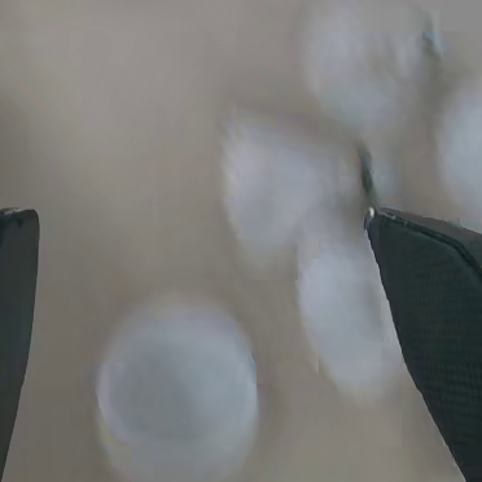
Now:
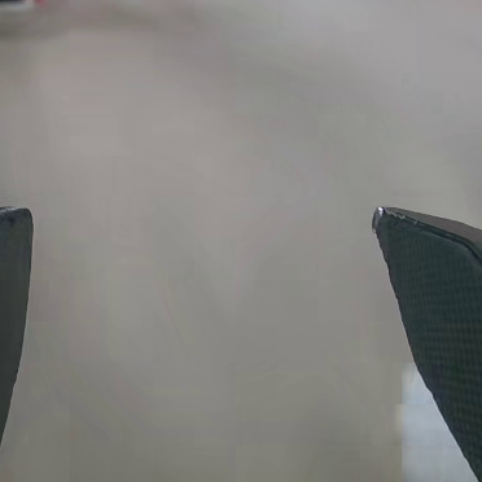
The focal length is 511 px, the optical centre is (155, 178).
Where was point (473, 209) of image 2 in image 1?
[371, 146]
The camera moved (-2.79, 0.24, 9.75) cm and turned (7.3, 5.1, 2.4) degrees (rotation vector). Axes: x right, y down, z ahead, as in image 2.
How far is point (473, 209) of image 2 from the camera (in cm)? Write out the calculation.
Match in image 1: (371, 146)
Lens distortion: small
Without the rotation = (371, 146) rotated by (-7.3, -5.1, -2.4) degrees = (319, 203)
Parallax in x = 319 − 473 = -154 px
Pixels from centre = 319 − 155 = 164 px
Depth = (focal length × move right − pixels from centre × move ahead) ÷ parallax = (511 × (-2.79) − 164 × 9.75) ÷ (-154) = (-1425.69 − 1599) ÷ (-154) = -3024.69 ÷ (-154) = 19.6 cm
